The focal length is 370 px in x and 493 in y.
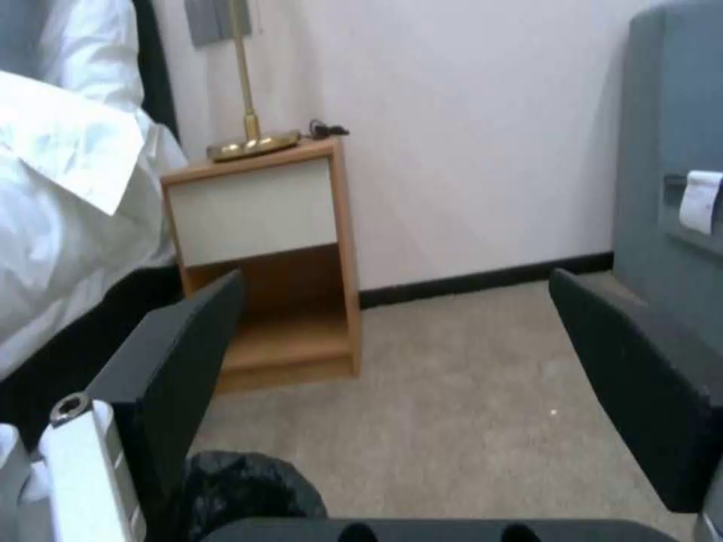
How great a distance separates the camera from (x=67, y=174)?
21.29 inches

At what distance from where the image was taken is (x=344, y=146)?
110.4 centimetres

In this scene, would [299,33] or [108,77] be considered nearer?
[108,77]

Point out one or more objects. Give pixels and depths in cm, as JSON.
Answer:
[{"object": "black liner", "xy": [248, 489], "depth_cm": 33.6}]

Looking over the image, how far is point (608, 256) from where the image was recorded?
1177 mm

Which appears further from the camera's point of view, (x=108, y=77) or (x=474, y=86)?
(x=474, y=86)

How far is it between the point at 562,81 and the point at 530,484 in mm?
858

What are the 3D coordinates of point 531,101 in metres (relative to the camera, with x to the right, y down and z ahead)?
(0.489, -0.376, 1.065)

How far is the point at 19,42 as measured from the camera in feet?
2.400

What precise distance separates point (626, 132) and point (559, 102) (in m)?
0.194

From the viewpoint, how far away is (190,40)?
103.2 cm

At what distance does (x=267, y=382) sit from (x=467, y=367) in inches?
19.83

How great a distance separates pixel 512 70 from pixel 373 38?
1.324 ft

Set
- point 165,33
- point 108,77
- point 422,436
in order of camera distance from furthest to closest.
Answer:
1. point 165,33
2. point 108,77
3. point 422,436

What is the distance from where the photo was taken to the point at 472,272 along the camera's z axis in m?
1.198

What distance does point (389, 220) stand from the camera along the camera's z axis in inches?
45.60

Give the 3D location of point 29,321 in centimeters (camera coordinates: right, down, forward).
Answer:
(-45.8, 4.9, 50.0)

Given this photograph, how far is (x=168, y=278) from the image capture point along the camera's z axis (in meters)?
0.923
